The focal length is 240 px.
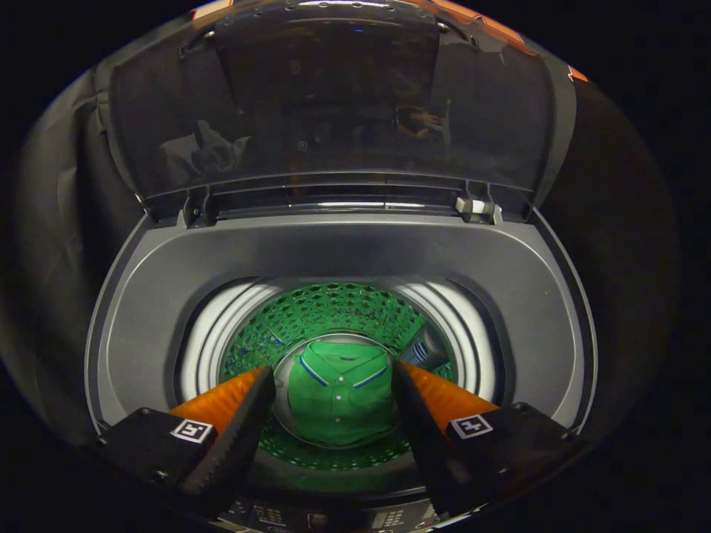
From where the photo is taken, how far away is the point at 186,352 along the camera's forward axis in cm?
18.3

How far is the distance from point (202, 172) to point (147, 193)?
74 mm

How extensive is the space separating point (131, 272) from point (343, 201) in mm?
196

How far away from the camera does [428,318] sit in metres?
0.229

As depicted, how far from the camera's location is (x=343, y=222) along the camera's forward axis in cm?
17.6

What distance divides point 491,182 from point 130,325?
1.083 feet

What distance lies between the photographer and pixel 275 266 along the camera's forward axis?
0.212 metres

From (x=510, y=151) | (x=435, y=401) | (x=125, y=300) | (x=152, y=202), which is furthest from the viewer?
(x=152, y=202)

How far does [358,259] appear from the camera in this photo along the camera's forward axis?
206 millimetres

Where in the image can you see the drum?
[326,310]

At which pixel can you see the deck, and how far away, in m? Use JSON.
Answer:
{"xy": [346, 247], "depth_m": 0.195}

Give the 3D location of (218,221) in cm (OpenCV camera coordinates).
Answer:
(-11.6, -4.5, 18.0)

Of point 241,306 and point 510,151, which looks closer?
point 510,151

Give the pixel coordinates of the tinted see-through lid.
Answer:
[326,104]

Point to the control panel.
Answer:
(319, 517)

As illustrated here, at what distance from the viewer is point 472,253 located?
187 mm

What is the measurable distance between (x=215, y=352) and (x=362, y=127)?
0.887 ft

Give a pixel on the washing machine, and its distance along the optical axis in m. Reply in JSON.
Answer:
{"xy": [149, 326], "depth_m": 0.143}

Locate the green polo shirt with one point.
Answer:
(342,397)

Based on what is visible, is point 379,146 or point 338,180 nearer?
point 379,146

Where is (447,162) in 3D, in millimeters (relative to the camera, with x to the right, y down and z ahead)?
(74, -94, 165)

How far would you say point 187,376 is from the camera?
17.2 centimetres

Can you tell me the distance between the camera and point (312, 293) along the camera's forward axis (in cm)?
24.3
